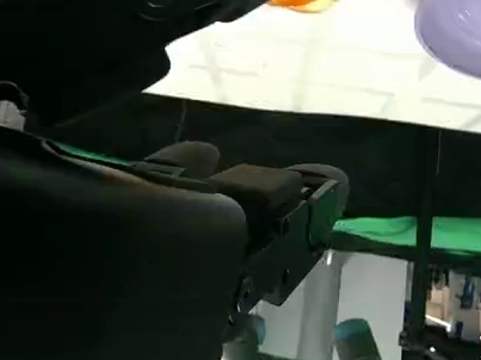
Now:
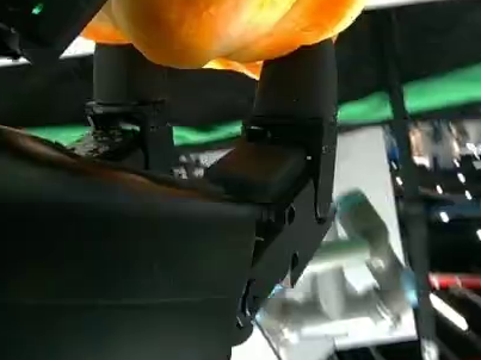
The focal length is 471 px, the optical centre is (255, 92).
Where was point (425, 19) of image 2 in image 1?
[470, 159]
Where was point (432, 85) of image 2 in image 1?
[463, 225]
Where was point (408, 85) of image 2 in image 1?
[440, 219]
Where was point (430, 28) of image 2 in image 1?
[473, 169]
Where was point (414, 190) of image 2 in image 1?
[419, 324]
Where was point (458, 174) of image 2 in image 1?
out of view
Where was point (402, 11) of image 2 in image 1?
[450, 145]
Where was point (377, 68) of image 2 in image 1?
[412, 192]
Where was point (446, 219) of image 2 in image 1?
out of view
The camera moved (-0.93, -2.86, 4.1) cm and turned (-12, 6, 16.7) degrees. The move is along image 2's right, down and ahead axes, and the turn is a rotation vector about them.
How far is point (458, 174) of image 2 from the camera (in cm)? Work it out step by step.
Match in image 1: out of view, so can't triangulate
Depth by eye ≈ 441.6 cm
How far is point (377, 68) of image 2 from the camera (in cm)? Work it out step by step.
Match in image 1: (412, 192)
Lens distortion: small
Corrected for the turn = (412, 192) rotated by (12, -6, -16.7) degrees = (365, 52)
Shift in y = 52 - 68 = -16 px
Pixels from centre = 52 - 92 = -40 px
Depth = (focal length · move down - pixels from centre · move ahead) / shift = (471 · (-2.86) - (-40) · 4.1) / (-16) = (-1347.06 - (-164)) / (-16) = -1183.06 / (-16) = 73.9 cm
